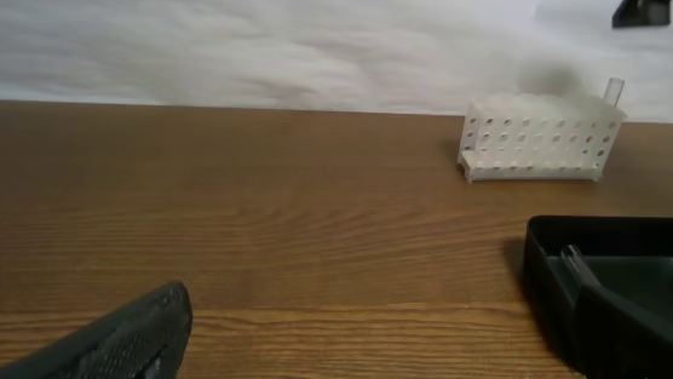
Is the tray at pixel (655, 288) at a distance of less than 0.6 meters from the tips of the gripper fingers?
yes

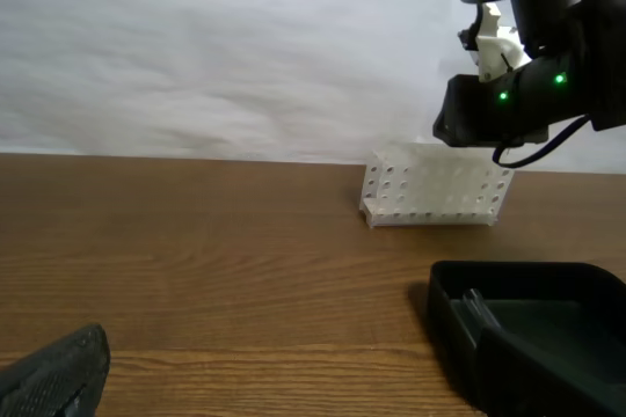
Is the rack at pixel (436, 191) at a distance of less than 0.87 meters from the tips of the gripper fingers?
yes

